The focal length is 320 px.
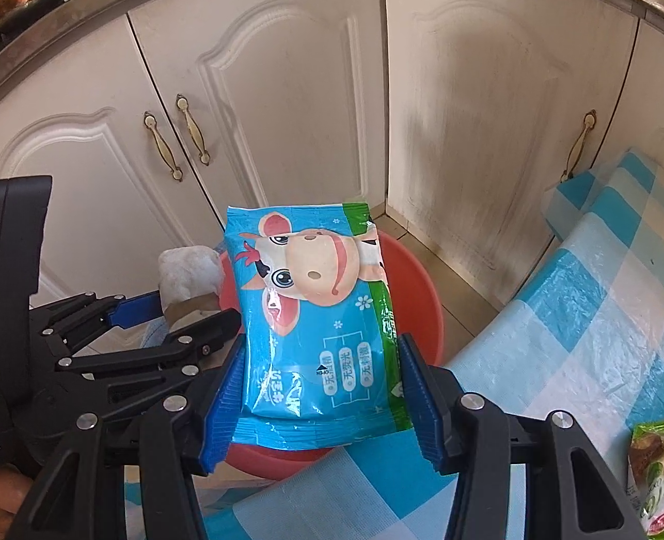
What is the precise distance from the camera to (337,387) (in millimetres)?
107

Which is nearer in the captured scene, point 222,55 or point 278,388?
point 278,388

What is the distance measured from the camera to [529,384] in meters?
0.121

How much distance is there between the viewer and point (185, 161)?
0.441 meters

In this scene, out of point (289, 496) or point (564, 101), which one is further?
point (564, 101)

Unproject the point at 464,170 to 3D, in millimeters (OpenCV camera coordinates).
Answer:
(249, -183, 538)

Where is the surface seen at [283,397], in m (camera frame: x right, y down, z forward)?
(-0.017, 0.044, 0.103)

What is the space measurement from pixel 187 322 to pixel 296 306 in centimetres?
8.8

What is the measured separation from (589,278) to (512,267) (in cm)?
46.6

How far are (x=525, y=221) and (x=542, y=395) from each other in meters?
0.453

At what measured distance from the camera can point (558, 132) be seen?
32.5 cm

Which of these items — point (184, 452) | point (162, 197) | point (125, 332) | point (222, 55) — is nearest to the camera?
point (184, 452)

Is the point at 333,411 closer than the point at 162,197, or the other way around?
the point at 333,411

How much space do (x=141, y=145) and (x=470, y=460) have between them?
497 mm

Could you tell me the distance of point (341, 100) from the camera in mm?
541

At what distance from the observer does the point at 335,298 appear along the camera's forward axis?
4.97 inches

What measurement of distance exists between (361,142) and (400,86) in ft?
0.516

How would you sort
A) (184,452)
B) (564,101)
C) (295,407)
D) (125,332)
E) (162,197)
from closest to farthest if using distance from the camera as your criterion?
(184,452), (295,407), (564,101), (162,197), (125,332)

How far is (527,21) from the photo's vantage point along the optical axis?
252 millimetres

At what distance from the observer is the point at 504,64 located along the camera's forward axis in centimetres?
33.1

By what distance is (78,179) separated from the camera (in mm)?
339

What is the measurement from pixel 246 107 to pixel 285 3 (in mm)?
181

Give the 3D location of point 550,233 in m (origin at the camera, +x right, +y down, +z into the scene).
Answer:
(0.365, -0.058, 0.439)
